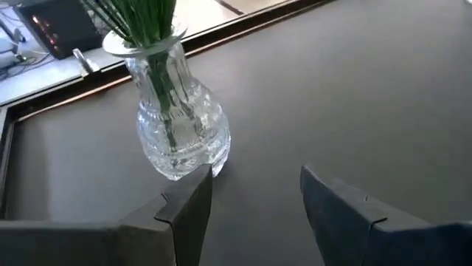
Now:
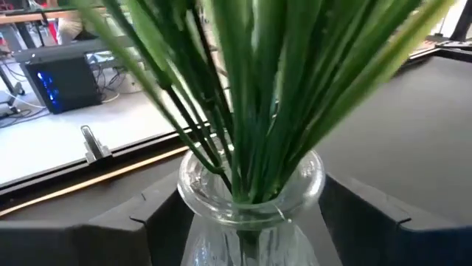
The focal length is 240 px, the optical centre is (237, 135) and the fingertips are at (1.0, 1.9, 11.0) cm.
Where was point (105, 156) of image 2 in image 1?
[95, 71]
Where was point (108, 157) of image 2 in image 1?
[97, 71]
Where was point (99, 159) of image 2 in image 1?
[90, 74]
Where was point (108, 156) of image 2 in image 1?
[97, 71]
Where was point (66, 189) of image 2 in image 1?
[70, 99]
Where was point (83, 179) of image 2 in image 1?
[82, 91]
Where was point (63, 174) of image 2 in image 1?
[64, 86]
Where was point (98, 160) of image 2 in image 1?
[89, 74]
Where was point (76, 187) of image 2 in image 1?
[77, 97]
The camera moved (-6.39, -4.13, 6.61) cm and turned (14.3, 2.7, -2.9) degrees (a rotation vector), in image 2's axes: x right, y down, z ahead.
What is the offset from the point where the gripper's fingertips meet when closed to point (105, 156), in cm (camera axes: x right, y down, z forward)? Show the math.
Same point in image 1: (95, 71)
Lens distortion: small
Corrected for the turn = (95, 71) rotated by (-14.3, -2.7, 2.9) degrees = (87, 124)
Shift in y = 124 - 156 = -32 px
Pixels from centre = 124 - 135 = -11 px
Depth = (focal length * move down - pixels from centre * move ahead) / shift = (240 * (-4.13) - (-11) * 6.61) / (-32) = (-991.2 - (-72.71)) / (-32) = -918.49 / (-32) = 28.7 cm
Right of the camera = (x - centre x) * depth / focal length = (105 - 237) * 28.7 / 240 = -15.8 cm
Down from the camera = (y - centre y) * depth / focal length = (156 - 135) * 28.7 / 240 = 2.5 cm
Offset = (right, down, depth) - fingertips = (-15.8, 2.5, 28.7) - (1.0, 1.9, 11.0) = (-16.8, 0.6, 17.7) cm
Between the fingers? no
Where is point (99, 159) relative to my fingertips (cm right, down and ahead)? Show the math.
Same point in image 1: (90, 74)
Lens distortion: small
Corrected for the turn = (90, 74) rotated by (-14.3, -2.7, 2.9) degrees = (81, 127)
Shift in y = 127 - 159 = -32 px
Pixels from centre = 127 - 135 = -8 px
Depth = (focal length * move down - pixels from centre * move ahead) / shift = (240 * (-4.13) - (-8) * 6.61) / (-32) = (-991.2 - (-52.88)) / (-32) = -938.32 / (-32) = 29.3 cm
Right of the camera ~ -17.0 cm
Down from the camera ~ 3.1 cm
Offset = (right, down, depth) - fingertips = (-17.0, 3.1, 29.3) - (1.0, 1.9, 11.0) = (-18.0, 1.2, 18.3) cm
Between the fingers? no
